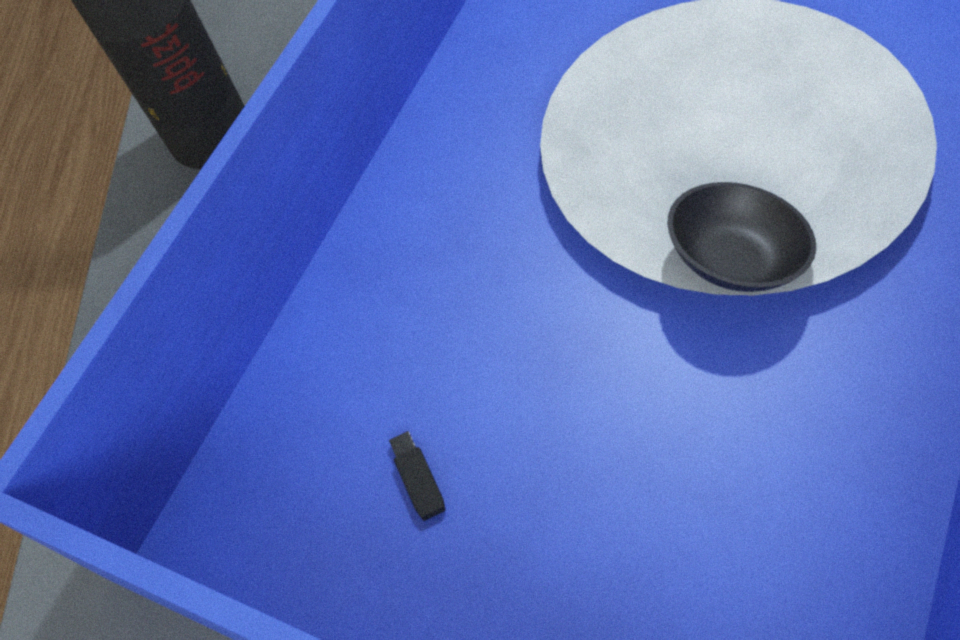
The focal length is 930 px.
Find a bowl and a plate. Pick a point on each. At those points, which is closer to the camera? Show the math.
Bowl: pixel (741, 236), depth ≈ 52.8 cm
Plate: pixel (738, 122), depth ≈ 58.3 cm
Comparison: 52.8 < 58.3
Answer: bowl
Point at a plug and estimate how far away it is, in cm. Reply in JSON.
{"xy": [417, 477], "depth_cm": 49.0}
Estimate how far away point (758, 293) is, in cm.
50.7
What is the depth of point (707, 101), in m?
0.594
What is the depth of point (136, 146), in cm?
65.5
